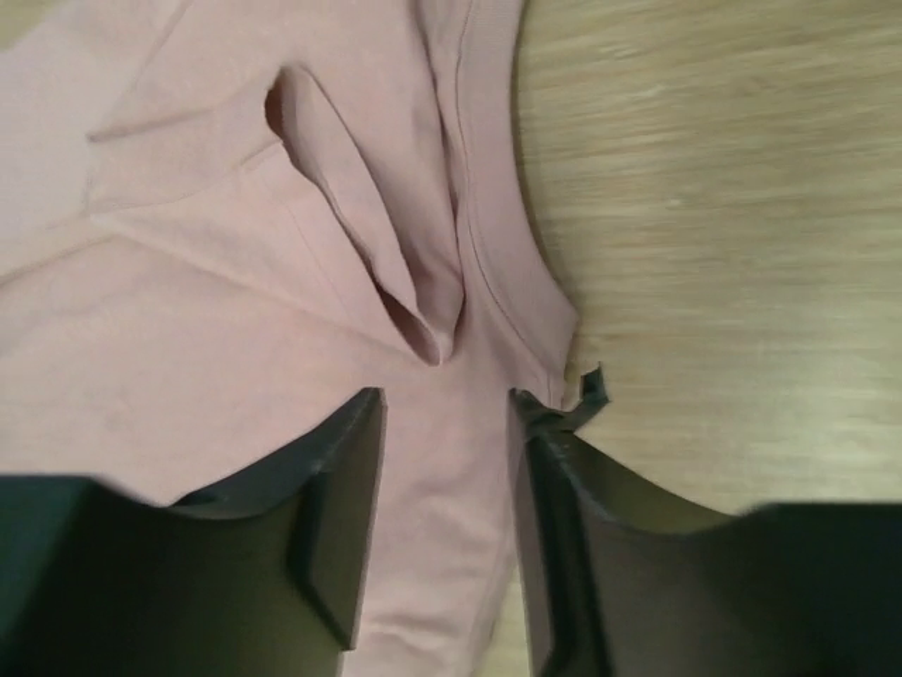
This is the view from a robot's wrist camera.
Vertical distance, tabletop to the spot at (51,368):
0mm
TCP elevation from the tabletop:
74mm
